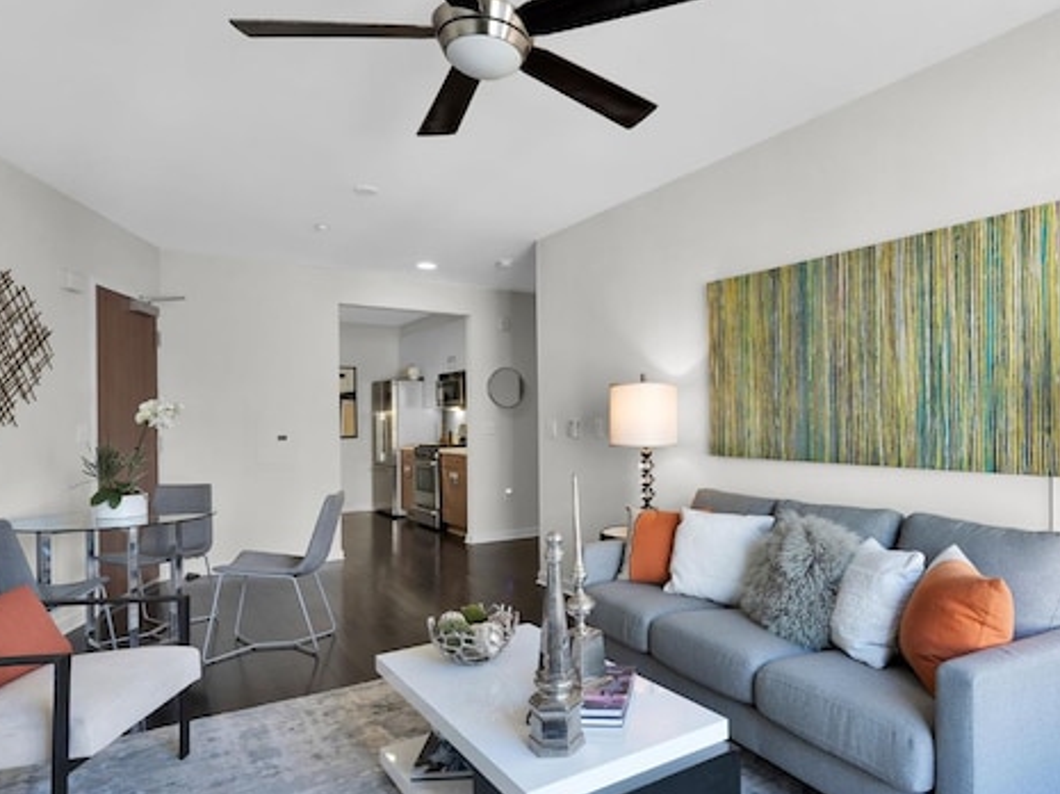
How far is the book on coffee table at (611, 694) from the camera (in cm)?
181.1
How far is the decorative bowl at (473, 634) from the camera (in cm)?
225.2
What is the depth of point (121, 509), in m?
3.444
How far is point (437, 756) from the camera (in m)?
2.238
